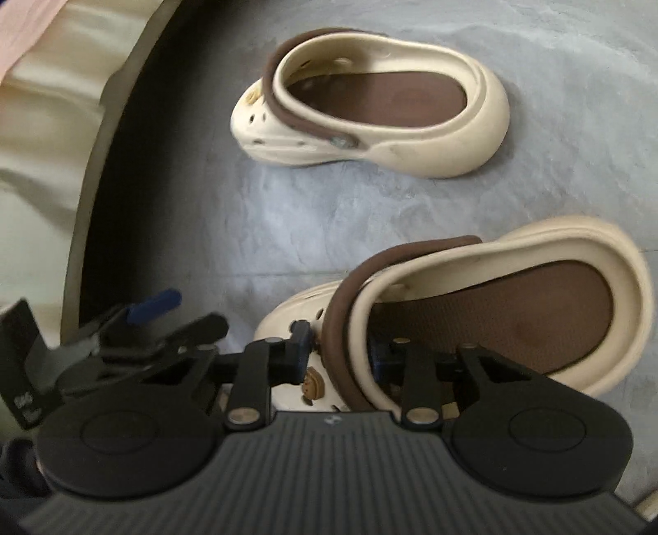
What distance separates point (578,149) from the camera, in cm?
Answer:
In this image, the depth of point (578,149) is roughly 16.1 centimetres.
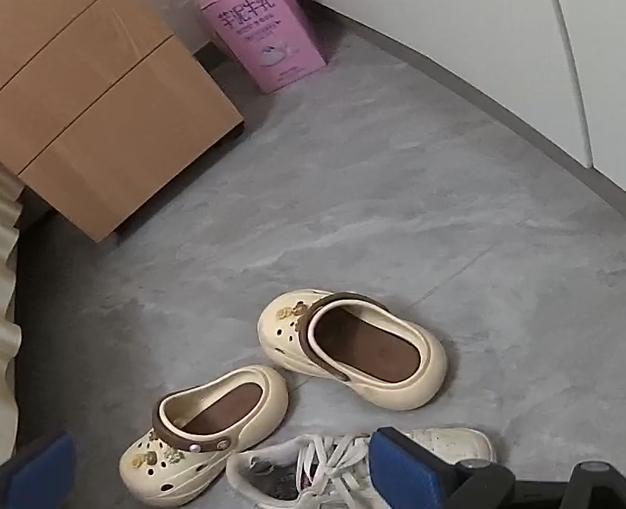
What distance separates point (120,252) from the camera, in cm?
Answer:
In this image, the depth of point (120,252) is roughly 111.6 centimetres.
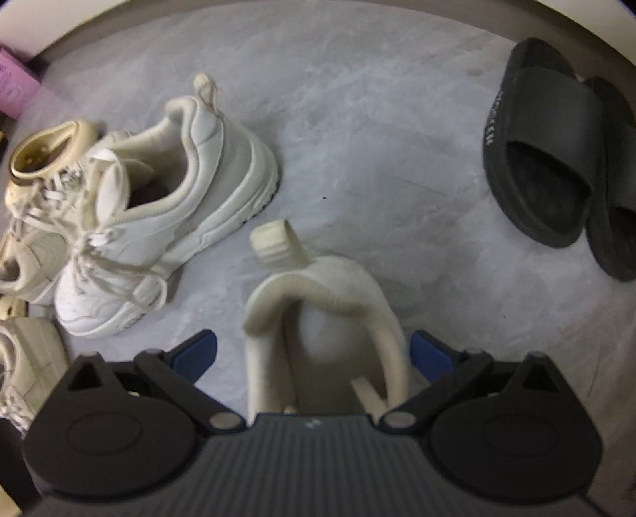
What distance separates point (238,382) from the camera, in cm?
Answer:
In this image, the depth of point (238,382) is roughly 23.5 centimetres.
